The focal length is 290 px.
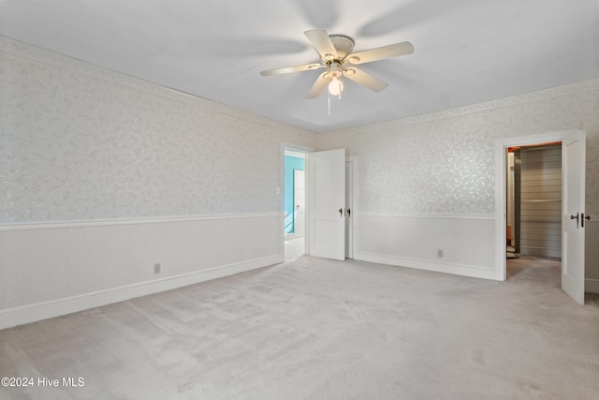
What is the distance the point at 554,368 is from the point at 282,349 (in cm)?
179

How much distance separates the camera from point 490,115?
4.01 metres

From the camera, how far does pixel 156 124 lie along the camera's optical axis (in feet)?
11.3

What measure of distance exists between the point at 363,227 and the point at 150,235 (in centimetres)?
350

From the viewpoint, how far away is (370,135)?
17.1ft

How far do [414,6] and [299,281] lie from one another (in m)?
3.18

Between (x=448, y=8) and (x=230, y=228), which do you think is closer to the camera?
(x=448, y=8)

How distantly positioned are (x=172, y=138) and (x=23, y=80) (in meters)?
1.38

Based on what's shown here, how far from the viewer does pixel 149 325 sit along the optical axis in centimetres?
251

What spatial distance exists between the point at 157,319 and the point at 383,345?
77.9 inches

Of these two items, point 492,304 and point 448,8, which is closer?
point 448,8

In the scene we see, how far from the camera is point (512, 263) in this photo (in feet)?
16.5

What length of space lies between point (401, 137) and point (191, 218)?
3.57 m

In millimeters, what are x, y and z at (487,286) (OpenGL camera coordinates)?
(2398, -1100, -3682)

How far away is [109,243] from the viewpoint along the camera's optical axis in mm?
3047

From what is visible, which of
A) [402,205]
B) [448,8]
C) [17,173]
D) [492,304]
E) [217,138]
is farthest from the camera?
[402,205]

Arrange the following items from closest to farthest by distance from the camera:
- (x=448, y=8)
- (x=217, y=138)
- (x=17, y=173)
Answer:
(x=448, y=8) → (x=17, y=173) → (x=217, y=138)

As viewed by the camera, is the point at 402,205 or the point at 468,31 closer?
the point at 468,31

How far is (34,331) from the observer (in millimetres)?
2387

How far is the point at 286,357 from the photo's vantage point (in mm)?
2006

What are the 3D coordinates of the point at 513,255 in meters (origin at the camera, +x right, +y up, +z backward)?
(4.20, -1.08, -5.66)

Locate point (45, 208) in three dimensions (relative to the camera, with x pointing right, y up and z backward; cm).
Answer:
(-234, -8, -265)

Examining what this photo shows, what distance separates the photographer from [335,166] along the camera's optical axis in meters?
5.32
